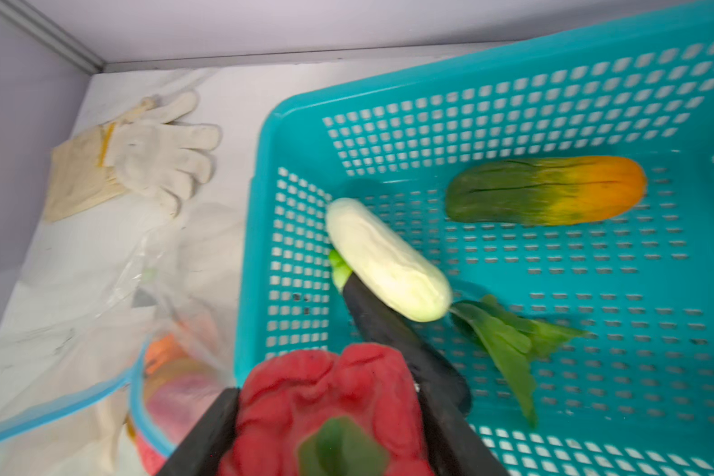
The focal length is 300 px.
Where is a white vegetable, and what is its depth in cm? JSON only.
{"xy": [387, 262], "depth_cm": 24.1}
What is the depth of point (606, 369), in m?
0.22
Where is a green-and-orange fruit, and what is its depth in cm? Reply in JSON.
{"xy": [546, 191], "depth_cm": 21.9}
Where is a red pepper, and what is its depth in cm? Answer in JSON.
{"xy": [322, 388], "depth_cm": 8.1}
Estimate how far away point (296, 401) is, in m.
0.08
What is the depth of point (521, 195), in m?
0.23
